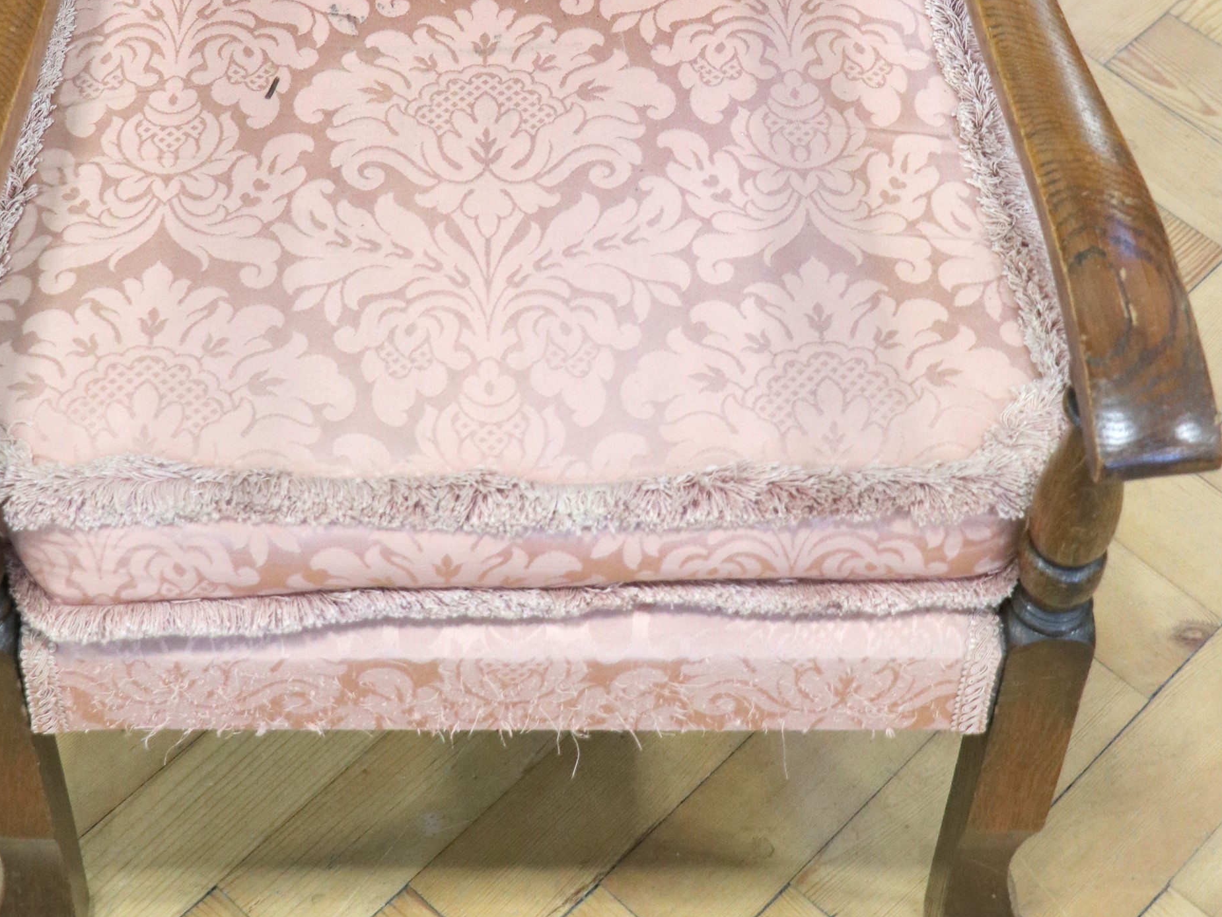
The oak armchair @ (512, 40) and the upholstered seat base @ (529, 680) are 0.34 metres apart.
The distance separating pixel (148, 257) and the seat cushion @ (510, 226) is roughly 0.18 metres.
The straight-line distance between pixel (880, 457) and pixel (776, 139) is 0.20 metres.
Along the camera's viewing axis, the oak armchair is 1.77 metres out.
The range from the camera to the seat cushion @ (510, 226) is 1.69 metres.
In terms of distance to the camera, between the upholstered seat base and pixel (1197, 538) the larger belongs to pixel (1197, 538).
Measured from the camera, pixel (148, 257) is 1.67 metres away.
